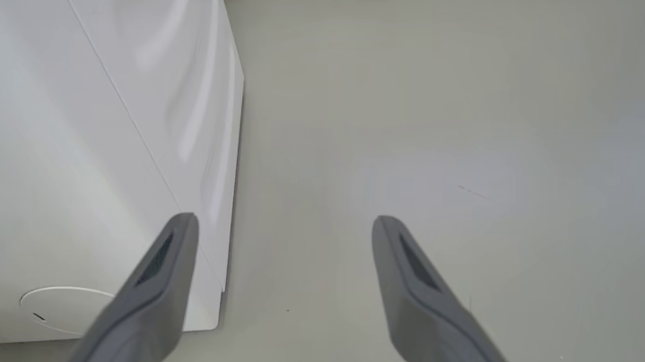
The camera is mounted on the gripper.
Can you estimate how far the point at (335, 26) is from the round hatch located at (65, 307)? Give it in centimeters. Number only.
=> 59.3
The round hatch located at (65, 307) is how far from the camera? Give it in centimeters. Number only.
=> 35.3
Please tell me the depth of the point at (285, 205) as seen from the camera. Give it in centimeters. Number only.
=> 51.3
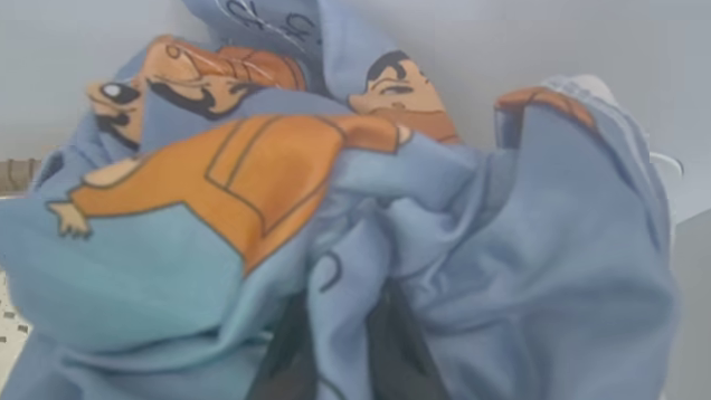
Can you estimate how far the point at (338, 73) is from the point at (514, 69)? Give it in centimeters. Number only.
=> 9.3
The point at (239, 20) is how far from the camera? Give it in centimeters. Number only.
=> 13.7
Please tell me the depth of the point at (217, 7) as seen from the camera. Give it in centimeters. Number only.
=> 13.8
